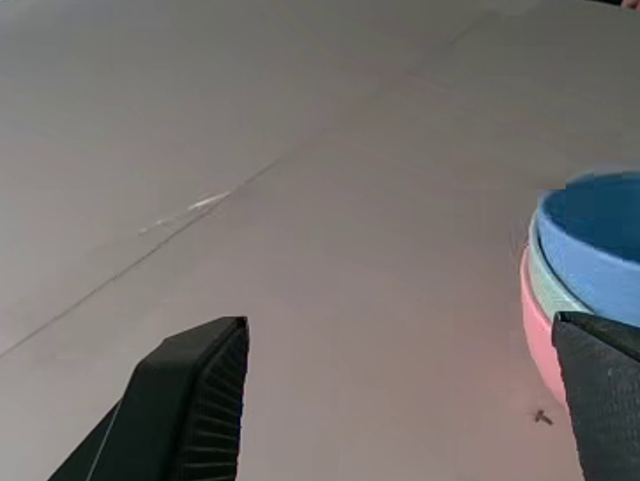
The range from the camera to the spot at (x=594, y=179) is 0.311 metres.
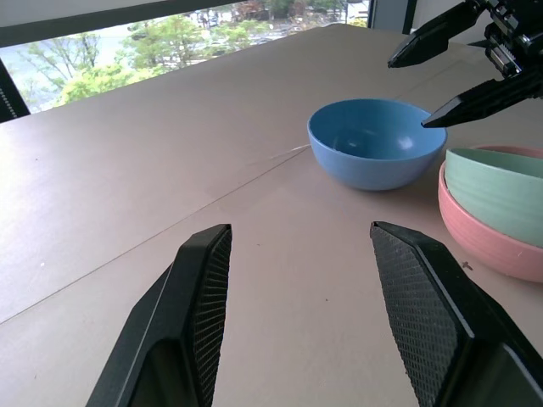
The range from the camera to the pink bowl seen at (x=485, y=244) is 0.239 metres.
